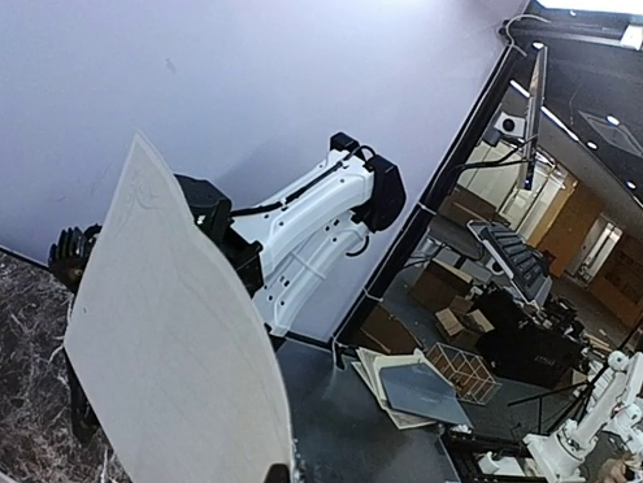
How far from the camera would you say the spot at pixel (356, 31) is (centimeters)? approximately 66.6 centimeters
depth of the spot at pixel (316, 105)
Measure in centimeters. approximately 70.8 centimeters
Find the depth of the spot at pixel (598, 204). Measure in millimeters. approximately 3943 millimeters
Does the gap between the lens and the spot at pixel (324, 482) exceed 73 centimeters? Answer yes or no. no
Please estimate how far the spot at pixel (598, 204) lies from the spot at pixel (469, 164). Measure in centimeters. approximately 406.0 centimeters
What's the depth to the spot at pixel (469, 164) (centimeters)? approximately 79.0 centimeters
